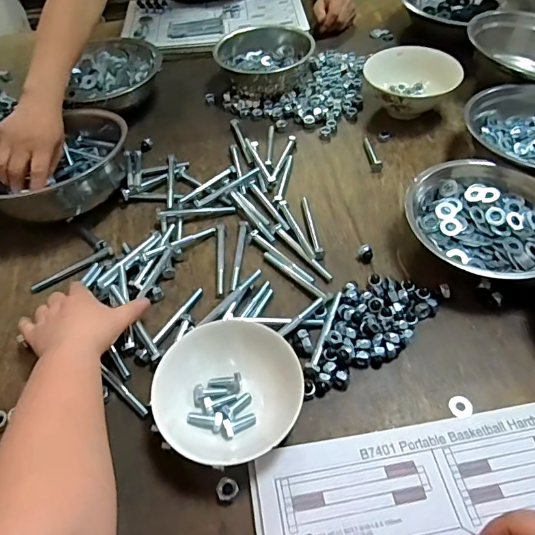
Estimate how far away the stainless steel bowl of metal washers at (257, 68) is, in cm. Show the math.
Edge pixels: (212, 51), (314, 51)
True size ≈ 17.8 cm
Size in the image = 314 − 212 = 102 px
Focal length ≈ 440 px
Depth = focal length × true size ÷ size in the image = 440 × 17.8 ÷ 102 = 76.8 cm
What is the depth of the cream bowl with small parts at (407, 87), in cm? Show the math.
Edge pixels: (363, 76), (464, 76)
True size ≈ 16.1 cm
Size in the image = 464 − 363 = 101 px
Depth = focal length × true size ÷ size in the image = 440 × 16.1 ÷ 101 = 70.1 cm
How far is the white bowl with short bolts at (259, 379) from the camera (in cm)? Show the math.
Edge pixels: (150, 393), (303, 393)
True size ≈ 14.5 cm
Size in the image = 303 − 150 = 153 px
Depth = focal length × true size ÷ size in the image = 440 × 14.5 ÷ 153 = 41.7 cm
